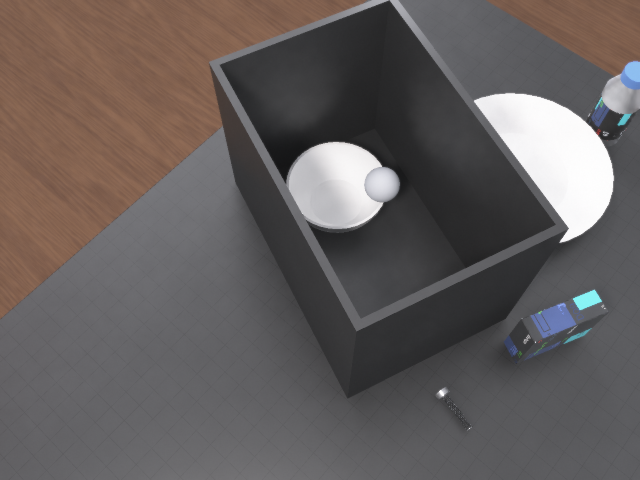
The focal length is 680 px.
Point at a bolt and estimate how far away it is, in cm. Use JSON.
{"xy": [452, 406], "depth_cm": 70.8}
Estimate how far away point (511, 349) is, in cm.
73.4
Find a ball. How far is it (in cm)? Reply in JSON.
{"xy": [382, 184], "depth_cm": 74.2}
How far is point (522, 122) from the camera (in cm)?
87.0
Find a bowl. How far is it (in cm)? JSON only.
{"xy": [333, 186], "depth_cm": 83.1}
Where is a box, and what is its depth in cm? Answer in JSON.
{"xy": [555, 326], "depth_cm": 67.8}
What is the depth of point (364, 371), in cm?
65.2
